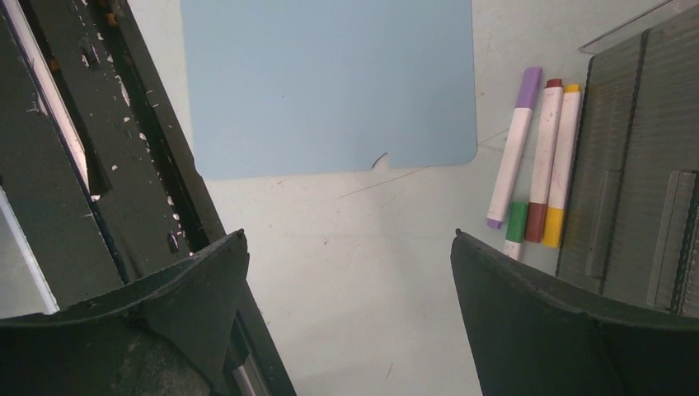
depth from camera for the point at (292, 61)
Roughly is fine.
I'd estimate 11 in.

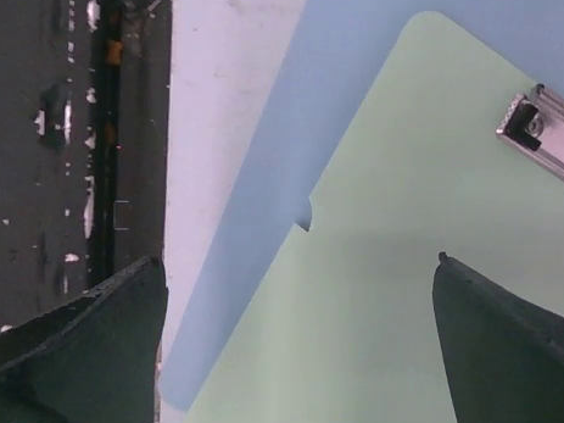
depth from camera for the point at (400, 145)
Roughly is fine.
I'd estimate 9 in.

